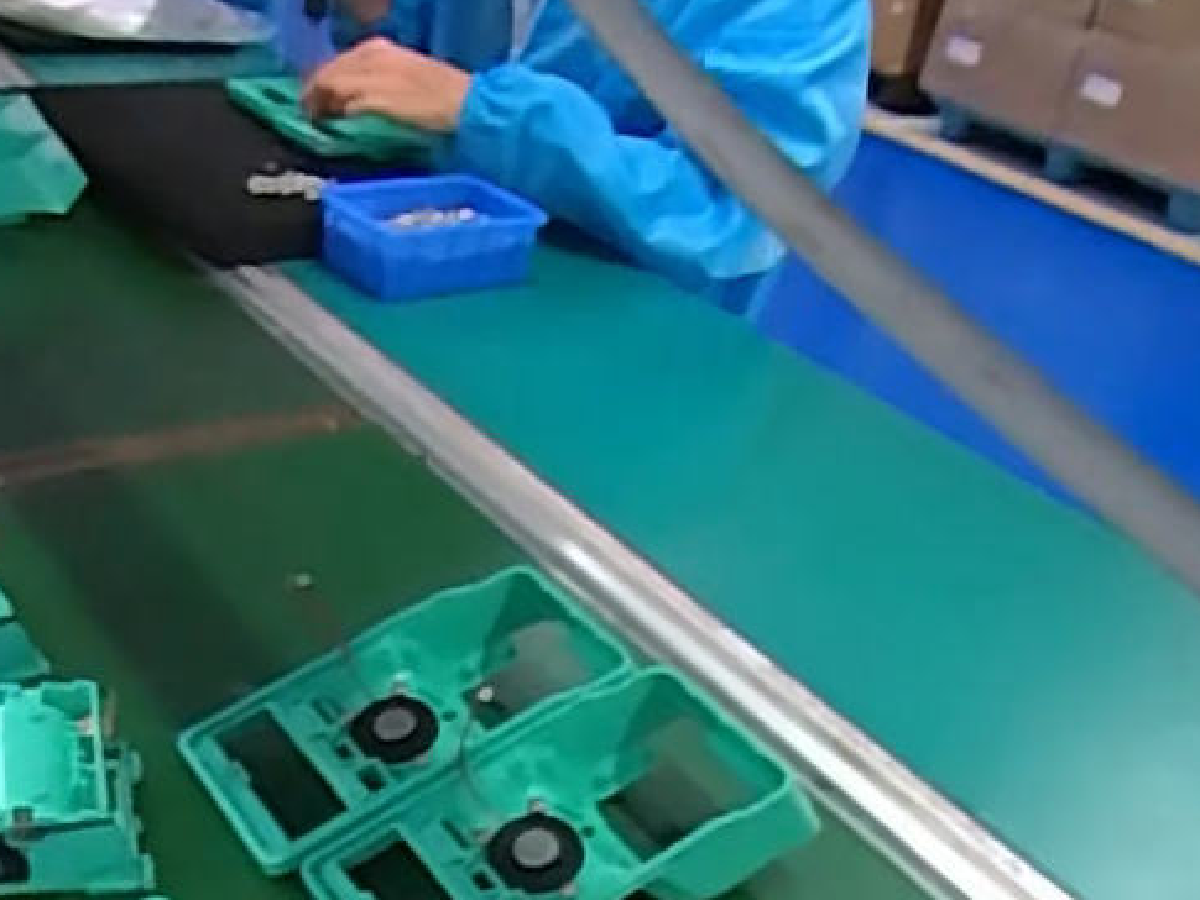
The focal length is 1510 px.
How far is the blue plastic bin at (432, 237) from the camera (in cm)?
109.2
